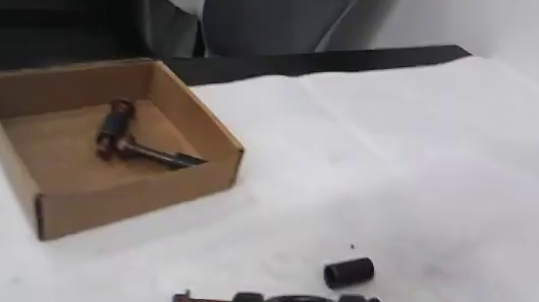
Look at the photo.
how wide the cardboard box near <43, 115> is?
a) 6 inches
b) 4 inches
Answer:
a
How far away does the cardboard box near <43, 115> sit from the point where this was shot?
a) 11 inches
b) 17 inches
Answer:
b
